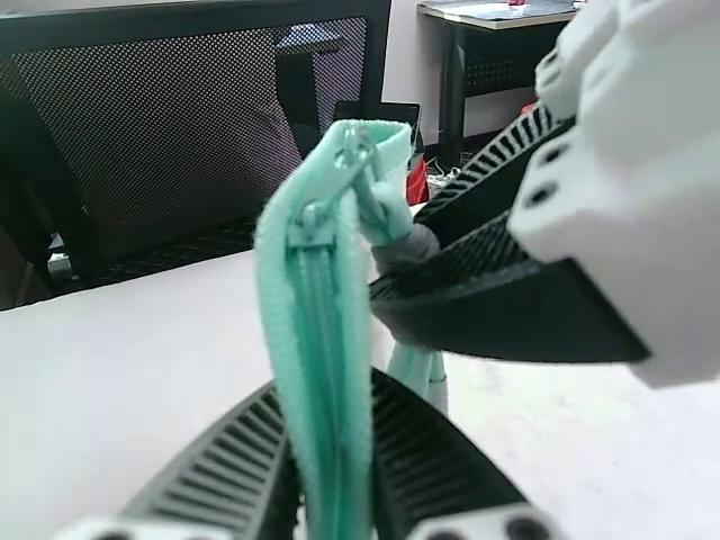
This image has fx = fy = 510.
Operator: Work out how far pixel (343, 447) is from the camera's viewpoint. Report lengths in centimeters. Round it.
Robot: It's roughly 10 cm from the lens.
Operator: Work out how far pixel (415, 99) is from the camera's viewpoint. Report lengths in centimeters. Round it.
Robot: It's roughly 227 cm from the lens.
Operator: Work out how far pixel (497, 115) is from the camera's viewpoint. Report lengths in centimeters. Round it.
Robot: It's roughly 249 cm from the lens.
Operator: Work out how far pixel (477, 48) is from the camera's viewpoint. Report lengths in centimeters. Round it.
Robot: It's roughly 215 cm from the lens.
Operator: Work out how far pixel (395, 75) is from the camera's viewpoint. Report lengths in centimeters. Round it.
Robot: It's roughly 218 cm from the lens.
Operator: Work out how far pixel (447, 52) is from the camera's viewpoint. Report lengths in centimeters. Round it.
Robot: It's roughly 216 cm from the lens.
